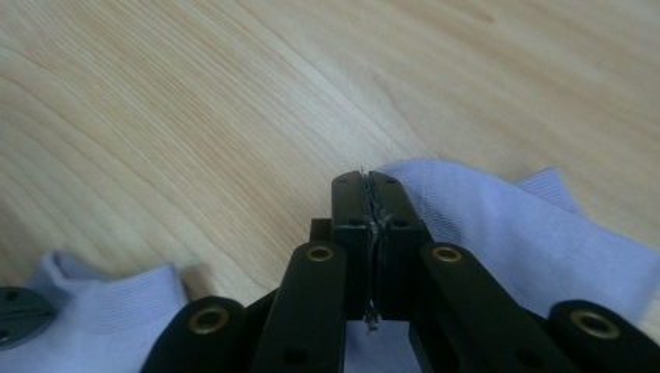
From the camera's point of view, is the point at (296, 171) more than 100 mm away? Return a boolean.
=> True
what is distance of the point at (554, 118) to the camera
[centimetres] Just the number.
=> 14.1
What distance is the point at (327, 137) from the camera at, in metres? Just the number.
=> 0.144
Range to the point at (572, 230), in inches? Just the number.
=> 3.7
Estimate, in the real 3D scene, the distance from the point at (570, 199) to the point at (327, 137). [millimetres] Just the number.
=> 96
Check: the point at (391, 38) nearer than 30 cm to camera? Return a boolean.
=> True
